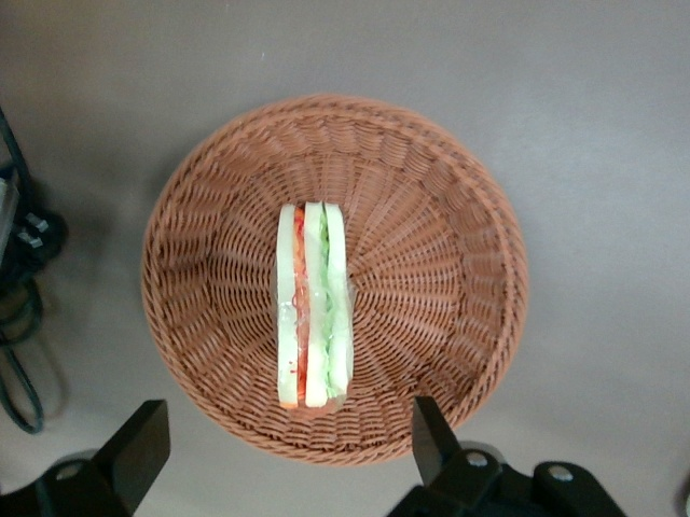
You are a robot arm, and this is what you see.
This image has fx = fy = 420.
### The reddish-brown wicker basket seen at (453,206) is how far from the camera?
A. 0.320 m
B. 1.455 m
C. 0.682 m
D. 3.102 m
A.

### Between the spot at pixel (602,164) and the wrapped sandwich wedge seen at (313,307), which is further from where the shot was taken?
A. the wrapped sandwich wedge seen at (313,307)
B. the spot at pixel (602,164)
B.

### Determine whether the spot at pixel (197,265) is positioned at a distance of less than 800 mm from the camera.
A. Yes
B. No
A.

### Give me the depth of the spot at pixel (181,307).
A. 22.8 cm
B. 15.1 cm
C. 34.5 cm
C.

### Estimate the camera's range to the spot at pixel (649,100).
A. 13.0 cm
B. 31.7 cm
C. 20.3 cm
B.

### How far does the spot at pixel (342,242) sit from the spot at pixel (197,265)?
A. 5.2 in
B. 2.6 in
A.

